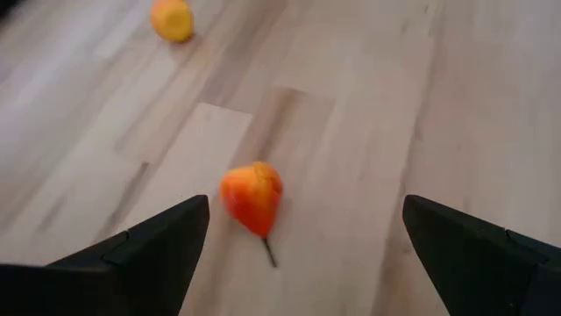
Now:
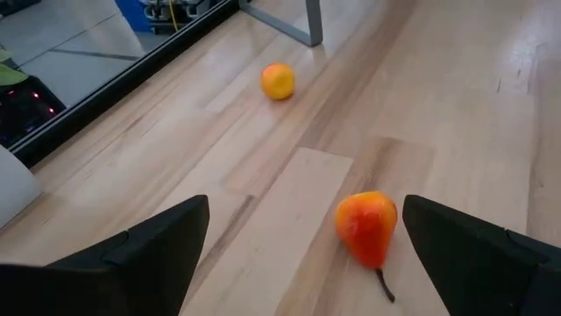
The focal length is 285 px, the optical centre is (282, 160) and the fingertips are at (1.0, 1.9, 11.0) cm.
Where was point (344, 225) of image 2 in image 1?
[229, 198]
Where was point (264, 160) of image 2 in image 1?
[161, 118]
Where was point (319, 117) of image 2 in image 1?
[222, 63]
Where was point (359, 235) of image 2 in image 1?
[244, 208]
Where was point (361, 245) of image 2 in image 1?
[247, 216]
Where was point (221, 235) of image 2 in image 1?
[116, 208]
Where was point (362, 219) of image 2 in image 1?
[246, 192]
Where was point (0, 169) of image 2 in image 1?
out of view
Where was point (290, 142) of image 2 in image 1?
[190, 96]
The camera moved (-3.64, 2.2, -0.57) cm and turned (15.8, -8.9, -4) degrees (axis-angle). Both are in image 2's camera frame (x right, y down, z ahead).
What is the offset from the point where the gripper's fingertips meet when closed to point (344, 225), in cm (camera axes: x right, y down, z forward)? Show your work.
Match in image 1: (229, 198)
Lens distortion: small
Without the rotation = (229, 198) rotated by (-15.8, 8.9, 4) degrees = (266, 279)
Shift in x = 266 - 344 = -78 px
Pixels from centre = 266 - 282 = -16 px
Depth = (focal length * move right - pixels from centre * move ahead) / shift = (285 * (-3.64) - (-16) * (-0.57)) / (-78) = (-1037.4 - 9.12) / (-78) = -1046.52 / (-78) = 13.4 cm
Right of the camera = (x - centre x) * depth / focal length = (344 - 282) * 13.4 / 285 = 2.9 cm
Down from the camera = (y - centre y) * depth / focal length = (225 - 160) * 13.4 / 285 = 3.1 cm
From the fingertips = (right, down, depth) - fingertips = (2.9, 3.1, 13.4) - (1.0, 1.9, 11.0) = (1.9, 1.2, 2.4) cm
Between the fingers? no
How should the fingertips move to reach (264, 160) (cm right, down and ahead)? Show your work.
Match in image 1: (161, 118)
Lens distortion: small
Without the rotation = (161, 118) rotated by (-15.8, 8.9, 4) degrees = (211, 191)
Shift in x = 211 - 264 = -53 px
Pixels from centre = 211 - 282 = -71 px
Depth = (focal length * move right - pixels from centre * move ahead) / shift = (285 * (-3.64) - (-71) * (-0.57)) / (-53) = (-1037.4 - 40.47) / (-53) = -1077.87 / (-53) = 20.3 cm
Right of the camera = (x - centre x) * depth / focal length = (264 - 282) * 20.3 / 285 = -1.3 cm
Down from the camera = (y - centre y) * depth / focal length = (160 - 160) * 20.3 / 285 = 0.0 cm
From the fingertips = (right, down, depth) - fingertips = (-1.3, 0.0, 20.3) - (1.0, 1.9, 11.0) = (-2.3, -1.9, 9.3) cm
Between the fingers? no
